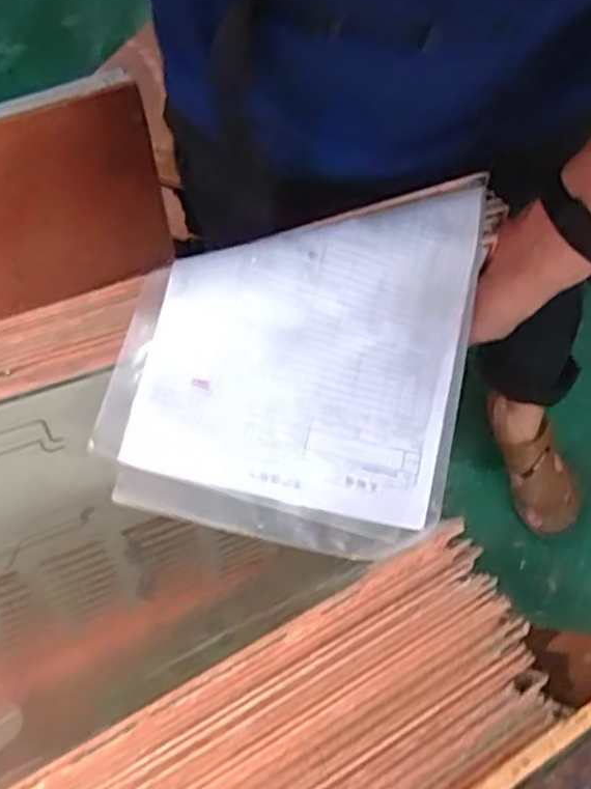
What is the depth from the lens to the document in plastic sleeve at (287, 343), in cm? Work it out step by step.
Opposite edges: (113, 368), (464, 366)
True size across the view ~ 23.8 cm
Size in pixels = sqrt((464 - 113)**2 + (368 - 366)**2) = 351 px
Focal length ~ 720 px
Distance = focal length * true size / size in pixels = 720 * 23.8 / 351 = 48.8 cm
